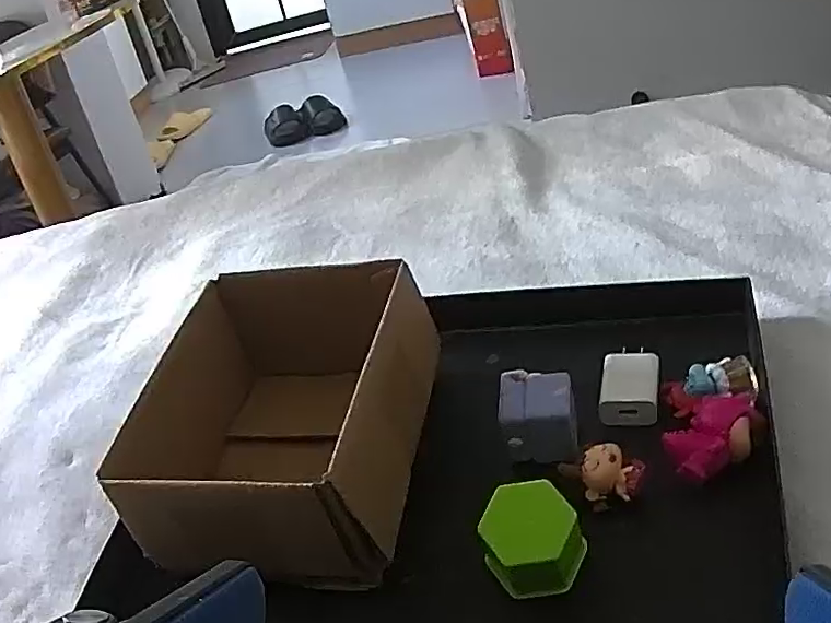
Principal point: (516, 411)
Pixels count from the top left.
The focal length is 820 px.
Give the small doll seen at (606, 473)'s coordinates in the camera frame, in mm, with axes x right, y down, z forward.
Answer: (46, 59, 440)
